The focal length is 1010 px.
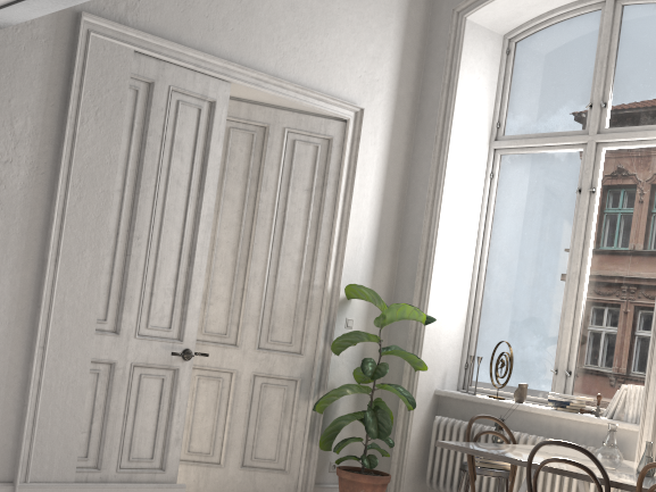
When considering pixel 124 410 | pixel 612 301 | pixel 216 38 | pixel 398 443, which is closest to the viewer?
pixel 124 410

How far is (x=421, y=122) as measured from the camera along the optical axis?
312 inches

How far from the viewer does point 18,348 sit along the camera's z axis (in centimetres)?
571

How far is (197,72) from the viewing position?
21.5 ft

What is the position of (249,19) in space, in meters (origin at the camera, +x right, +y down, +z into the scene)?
(-0.53, -1.51, 6.82)

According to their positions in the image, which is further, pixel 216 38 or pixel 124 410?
pixel 216 38

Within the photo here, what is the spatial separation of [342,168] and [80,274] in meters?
2.28

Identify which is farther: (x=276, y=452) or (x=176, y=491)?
(x=276, y=452)

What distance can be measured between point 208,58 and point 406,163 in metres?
2.01

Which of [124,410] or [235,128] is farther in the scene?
[235,128]

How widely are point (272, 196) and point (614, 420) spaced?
277 cm

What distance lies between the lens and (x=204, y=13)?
6.56m

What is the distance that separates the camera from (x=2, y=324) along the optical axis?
564 cm

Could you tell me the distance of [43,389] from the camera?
19.1 ft

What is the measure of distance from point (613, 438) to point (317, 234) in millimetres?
2984

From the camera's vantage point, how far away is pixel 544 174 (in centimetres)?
766

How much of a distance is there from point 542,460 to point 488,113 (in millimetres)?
3930

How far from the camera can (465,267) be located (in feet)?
25.8

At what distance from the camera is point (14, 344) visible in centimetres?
569

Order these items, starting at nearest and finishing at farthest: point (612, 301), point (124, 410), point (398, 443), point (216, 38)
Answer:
point (124, 410), point (216, 38), point (612, 301), point (398, 443)

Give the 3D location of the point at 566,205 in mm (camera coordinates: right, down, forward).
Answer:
(1716, -289, 7476)

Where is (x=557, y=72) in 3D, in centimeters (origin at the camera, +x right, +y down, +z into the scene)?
(169, -128, 772)

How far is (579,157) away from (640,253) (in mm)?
891
